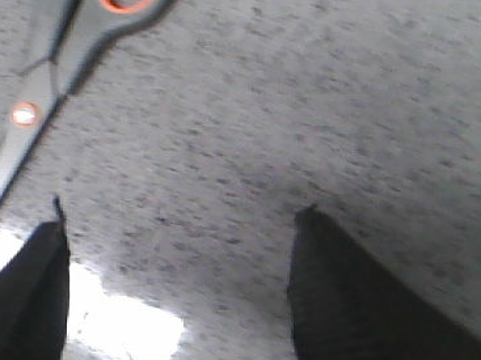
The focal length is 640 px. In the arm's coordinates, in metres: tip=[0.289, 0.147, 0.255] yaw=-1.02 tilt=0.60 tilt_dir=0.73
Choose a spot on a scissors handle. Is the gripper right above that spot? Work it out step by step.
Scissors handle: pixel (100, 18)
Where the gripper would land: (230, 250)
Error right in the image ~ -0.048 m
Error up in the image ~ 0.093 m
Image right, in the arm's axes = (cos(yaw), sin(yaw)) = (cos(-1.02), sin(-1.02)) = (0.523, -0.852)
Image up, in the arm's axes = (-sin(yaw), cos(yaw)) = (0.852, 0.523)
Move = error right * image right + error up * image up = -0.048 * (0.523, -0.852) + 0.093 * (0.852, 0.523) = (0.054, 0.090) m
Goal = tip + move = (0.289, 0.147) + (0.054, 0.090) = (0.343, 0.237) m
Length of the move = sqrt(0.054**2 + 0.090**2) = 0.105 m
Lined up (within 0.02 m)? 0.105 >= 0.02, so no
